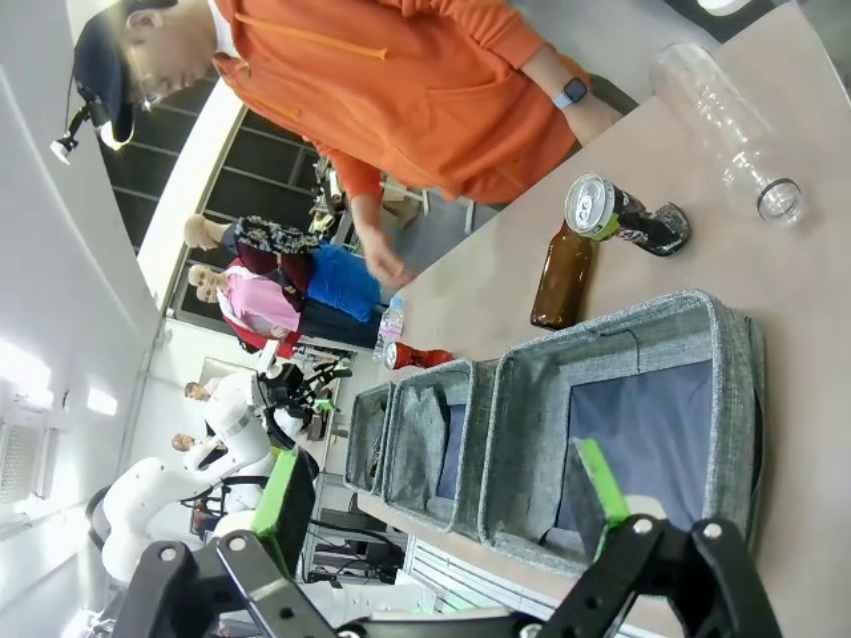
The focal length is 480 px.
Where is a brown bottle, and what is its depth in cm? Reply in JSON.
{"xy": [560, 289], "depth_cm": 55.9}
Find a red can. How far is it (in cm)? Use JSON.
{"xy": [400, 355], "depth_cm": 85.2}
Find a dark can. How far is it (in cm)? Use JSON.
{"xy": [601, 212], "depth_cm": 38.8}
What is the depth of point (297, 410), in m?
0.98
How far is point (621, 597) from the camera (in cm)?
7.7
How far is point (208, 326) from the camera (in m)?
5.72
